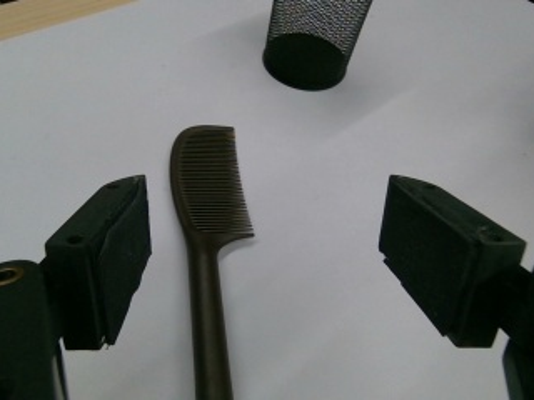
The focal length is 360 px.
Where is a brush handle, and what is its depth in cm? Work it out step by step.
Location: (212, 375)
Edges: (192, 324), (222, 321)
Size in the image = sqrt((222 - 192)**2 + (324 - 321)**2) = 30 px
Actual size ~ 1.6 cm
Depth = focal length * actual size / size in the image = 360 * 1.6 / 30 = 19.2 cm
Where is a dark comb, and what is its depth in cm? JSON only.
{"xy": [206, 180], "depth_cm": 26.5}
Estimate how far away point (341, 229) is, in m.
0.258
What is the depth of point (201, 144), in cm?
28.4
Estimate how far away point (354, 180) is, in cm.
28.4
